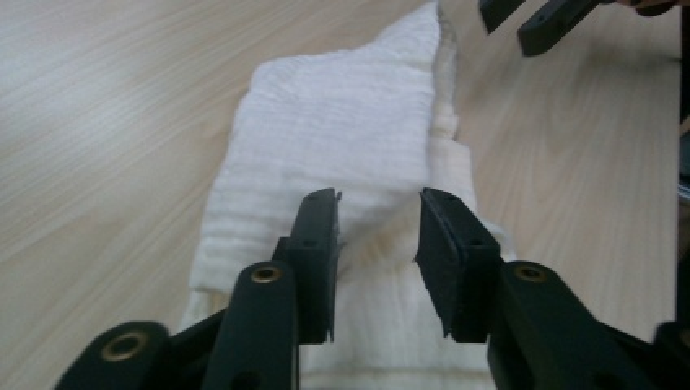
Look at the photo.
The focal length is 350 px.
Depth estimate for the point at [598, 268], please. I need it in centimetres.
17.6 cm

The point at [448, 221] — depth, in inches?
3.4 in

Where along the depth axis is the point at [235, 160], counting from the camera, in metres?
0.172 m

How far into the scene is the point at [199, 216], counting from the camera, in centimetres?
17.5 cm

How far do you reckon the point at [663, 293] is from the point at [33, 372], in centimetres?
27.5 cm

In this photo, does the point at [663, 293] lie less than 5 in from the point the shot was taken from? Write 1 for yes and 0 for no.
0

